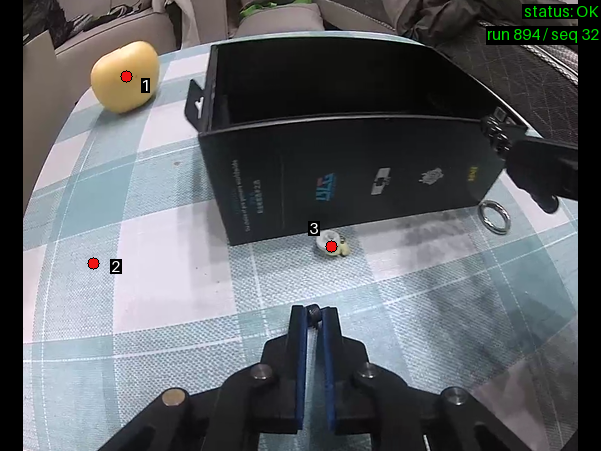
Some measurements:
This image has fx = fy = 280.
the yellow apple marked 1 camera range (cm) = 20.1
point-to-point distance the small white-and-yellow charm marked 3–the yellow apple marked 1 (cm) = 24.2
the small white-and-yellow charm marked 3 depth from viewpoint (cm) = 13.9
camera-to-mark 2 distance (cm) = 14.0
